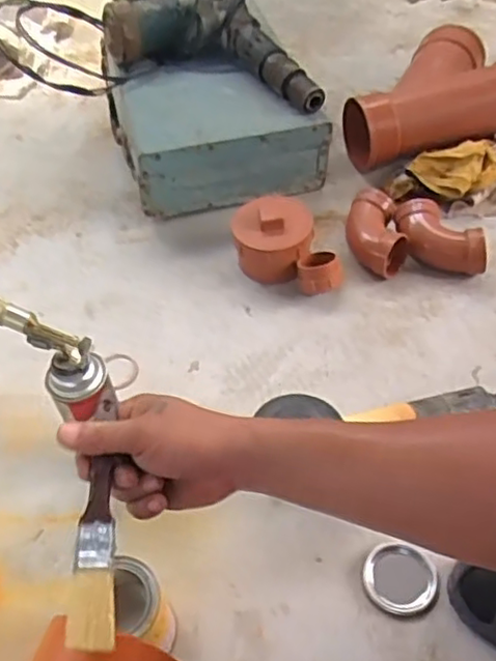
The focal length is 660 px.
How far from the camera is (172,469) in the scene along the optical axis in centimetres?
44.9

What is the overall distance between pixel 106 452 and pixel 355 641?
1.162 feet

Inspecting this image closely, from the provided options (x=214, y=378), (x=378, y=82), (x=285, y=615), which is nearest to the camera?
(x=285, y=615)

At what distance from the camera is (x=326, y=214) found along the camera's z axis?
40.00 inches

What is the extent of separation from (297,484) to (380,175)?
28.24 inches

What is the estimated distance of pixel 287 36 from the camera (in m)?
1.359

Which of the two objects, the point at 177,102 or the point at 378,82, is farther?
the point at 378,82

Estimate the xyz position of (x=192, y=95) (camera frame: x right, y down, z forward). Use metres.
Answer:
(-0.088, -0.358, 1.024)

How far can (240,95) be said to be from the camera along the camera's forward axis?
3.320ft

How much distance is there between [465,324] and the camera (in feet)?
2.834

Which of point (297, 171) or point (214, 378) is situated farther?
point (297, 171)

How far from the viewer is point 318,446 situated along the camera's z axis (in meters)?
0.445

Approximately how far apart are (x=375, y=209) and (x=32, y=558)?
0.626 m

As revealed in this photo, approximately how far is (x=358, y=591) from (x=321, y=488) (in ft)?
0.932

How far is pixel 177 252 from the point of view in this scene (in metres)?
1.010

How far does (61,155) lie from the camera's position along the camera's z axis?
1161 millimetres

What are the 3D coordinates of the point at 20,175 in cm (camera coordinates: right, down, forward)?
(-40.0, -27.0, 114.2)

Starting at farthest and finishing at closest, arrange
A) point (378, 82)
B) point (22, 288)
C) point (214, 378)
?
point (378, 82), point (22, 288), point (214, 378)

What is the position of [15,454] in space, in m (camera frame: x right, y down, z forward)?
(-0.290, 0.154, 0.798)

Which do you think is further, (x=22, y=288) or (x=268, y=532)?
(x=22, y=288)

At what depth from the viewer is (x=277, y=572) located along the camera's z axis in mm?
689

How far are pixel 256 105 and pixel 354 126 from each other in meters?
0.159

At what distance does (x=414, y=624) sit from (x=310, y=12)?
3.825ft
